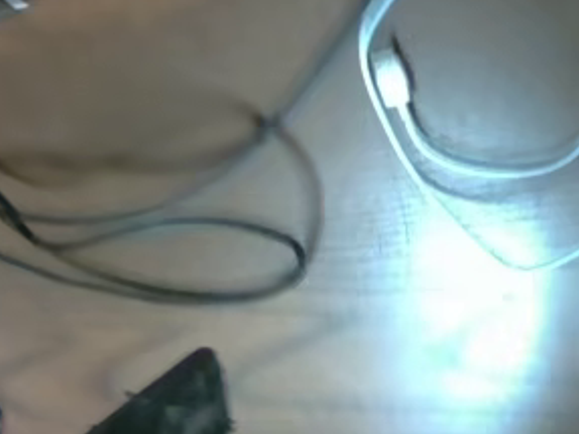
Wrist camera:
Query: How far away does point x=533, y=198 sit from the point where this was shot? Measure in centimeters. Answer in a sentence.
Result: In this image, the depth of point x=533, y=198 is roughly 29.5 centimeters.
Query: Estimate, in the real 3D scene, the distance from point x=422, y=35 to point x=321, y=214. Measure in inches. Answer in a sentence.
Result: Going straight from point x=422, y=35 to point x=321, y=214 covers 4.3 inches.
